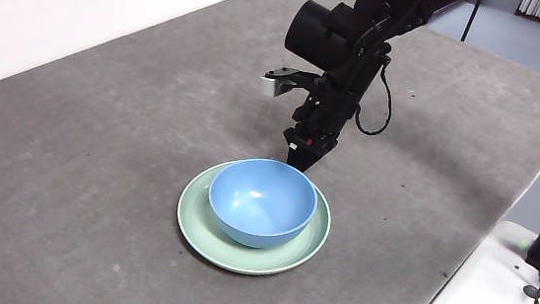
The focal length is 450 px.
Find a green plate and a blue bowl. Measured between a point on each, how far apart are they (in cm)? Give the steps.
Green plate: pixel (201, 231), depth ~ 57.4 cm
Blue bowl: pixel (262, 199), depth ~ 61.9 cm
Difference in the image plane ~ 9.2 cm
Depth difference = 61.9 - 57.4 = 4.5 cm
Straight-line distance = sqrt(difference in the image plane**2 + depth difference**2) = sqrt(9.2**2 + 4.5**2) = 10.2 cm
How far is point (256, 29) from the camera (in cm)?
99.2
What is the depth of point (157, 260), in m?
0.553
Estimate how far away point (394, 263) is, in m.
0.566
